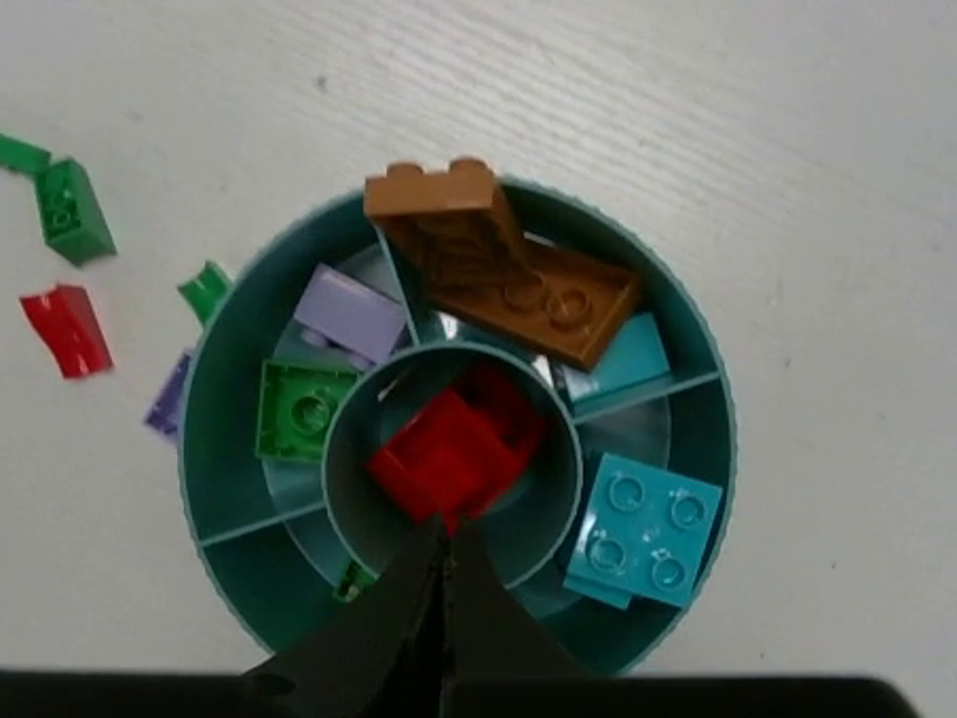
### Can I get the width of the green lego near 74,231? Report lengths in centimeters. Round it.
2

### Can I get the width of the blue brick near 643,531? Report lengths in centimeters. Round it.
3

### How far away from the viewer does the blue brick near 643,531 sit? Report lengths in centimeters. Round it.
21

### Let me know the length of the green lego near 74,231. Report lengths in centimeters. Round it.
4

